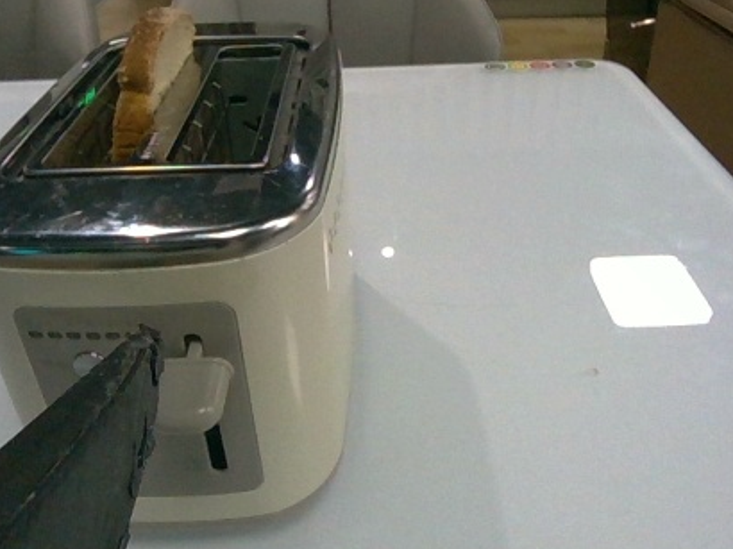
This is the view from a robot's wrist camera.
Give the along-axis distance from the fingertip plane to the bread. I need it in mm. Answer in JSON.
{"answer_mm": 237}

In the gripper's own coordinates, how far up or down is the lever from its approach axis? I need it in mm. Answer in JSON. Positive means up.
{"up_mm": -124}

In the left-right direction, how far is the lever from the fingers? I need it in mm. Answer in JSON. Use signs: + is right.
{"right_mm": -70}

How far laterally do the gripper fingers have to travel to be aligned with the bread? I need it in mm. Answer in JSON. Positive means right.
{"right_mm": -111}

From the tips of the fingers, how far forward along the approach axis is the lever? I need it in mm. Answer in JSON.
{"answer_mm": 109}

